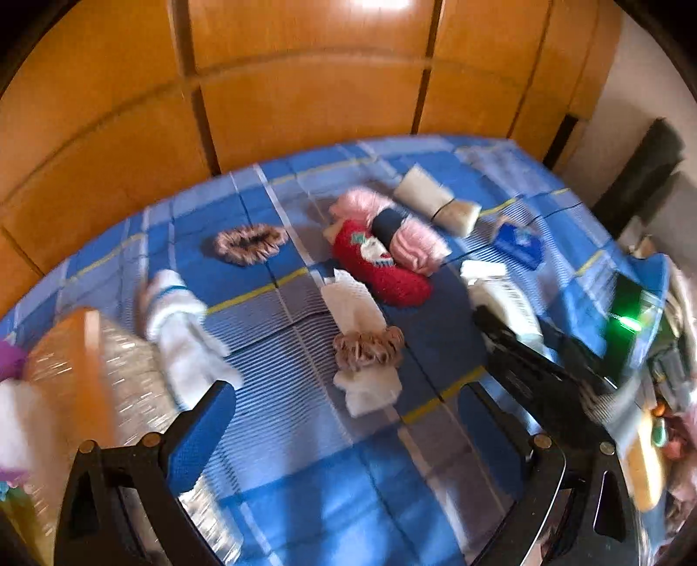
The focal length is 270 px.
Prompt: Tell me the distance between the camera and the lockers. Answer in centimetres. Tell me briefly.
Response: I can't find the lockers in this picture.

